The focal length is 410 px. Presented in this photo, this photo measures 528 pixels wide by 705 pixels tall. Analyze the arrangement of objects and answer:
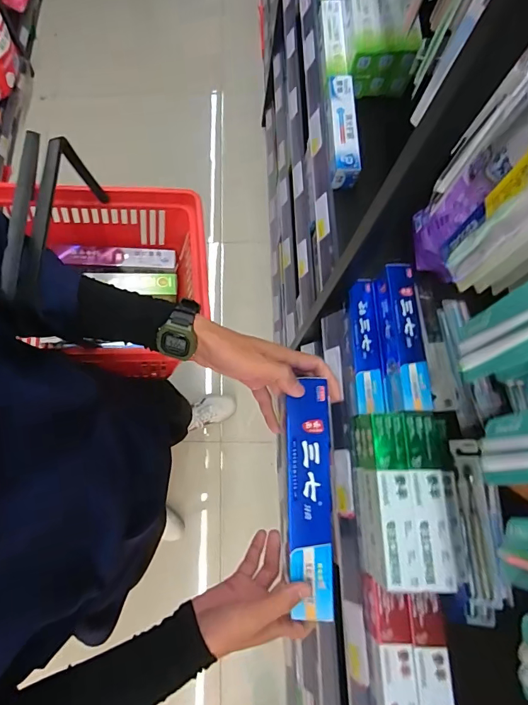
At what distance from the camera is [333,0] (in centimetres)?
89.8

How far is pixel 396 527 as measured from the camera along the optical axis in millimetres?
577

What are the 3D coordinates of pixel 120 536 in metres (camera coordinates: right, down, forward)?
(-0.169, 0.212, 0.458)

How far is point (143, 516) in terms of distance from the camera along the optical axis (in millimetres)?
514

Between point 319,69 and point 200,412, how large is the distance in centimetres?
102.0

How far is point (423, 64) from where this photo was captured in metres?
0.61

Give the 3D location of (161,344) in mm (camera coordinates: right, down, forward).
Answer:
(-110, -9, 413)

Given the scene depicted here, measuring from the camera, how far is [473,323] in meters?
0.49

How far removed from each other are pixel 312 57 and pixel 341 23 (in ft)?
0.29

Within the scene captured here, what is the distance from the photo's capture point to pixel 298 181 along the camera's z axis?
1.08 meters

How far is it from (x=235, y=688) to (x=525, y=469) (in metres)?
1.33

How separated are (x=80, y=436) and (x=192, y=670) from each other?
0.23m

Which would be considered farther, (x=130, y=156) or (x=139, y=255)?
(x=130, y=156)

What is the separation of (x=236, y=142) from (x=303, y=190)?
3.748 feet

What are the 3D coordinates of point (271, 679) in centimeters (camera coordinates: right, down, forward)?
(1.0, 99.5, 129.1)

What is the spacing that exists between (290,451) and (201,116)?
1960 millimetres

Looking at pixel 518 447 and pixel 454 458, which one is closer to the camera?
pixel 518 447

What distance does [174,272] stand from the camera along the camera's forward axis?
27.78 inches

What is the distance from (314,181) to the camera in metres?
1.02

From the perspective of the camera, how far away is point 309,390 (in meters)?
0.41

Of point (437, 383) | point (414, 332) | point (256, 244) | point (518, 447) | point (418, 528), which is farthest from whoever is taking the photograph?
point (256, 244)

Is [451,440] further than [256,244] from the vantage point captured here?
No

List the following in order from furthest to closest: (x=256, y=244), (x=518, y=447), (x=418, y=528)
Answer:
(x=256, y=244) > (x=418, y=528) > (x=518, y=447)
